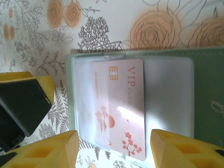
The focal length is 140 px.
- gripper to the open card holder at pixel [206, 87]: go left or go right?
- Right
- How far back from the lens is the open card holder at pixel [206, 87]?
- 3in
